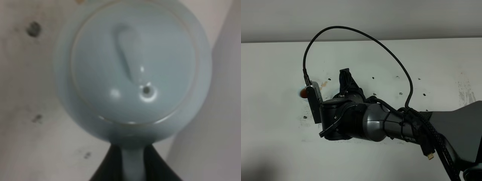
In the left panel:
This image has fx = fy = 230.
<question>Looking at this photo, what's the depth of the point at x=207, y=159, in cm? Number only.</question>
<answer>46.4</answer>
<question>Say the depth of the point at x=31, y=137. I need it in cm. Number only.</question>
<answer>20.5</answer>
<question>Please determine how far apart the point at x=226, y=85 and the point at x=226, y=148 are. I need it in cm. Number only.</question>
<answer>11.9</answer>
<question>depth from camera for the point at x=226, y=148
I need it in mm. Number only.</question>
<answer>432</answer>
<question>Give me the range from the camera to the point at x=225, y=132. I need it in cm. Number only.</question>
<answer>43.0</answer>
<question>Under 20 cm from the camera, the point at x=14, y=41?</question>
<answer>Yes.</answer>
